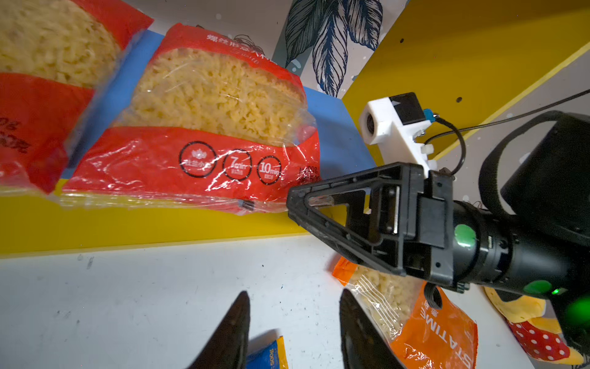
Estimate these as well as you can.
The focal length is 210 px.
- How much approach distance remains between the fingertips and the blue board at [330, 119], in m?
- 0.282 m more.
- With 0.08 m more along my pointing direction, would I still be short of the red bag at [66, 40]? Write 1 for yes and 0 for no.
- 1
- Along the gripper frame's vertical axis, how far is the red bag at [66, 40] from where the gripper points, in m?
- The gripper should go 0.104 m up.
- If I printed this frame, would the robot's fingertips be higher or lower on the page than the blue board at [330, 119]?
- The robot's fingertips are lower in the frame.
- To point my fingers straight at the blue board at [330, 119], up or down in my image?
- Nudge it up.
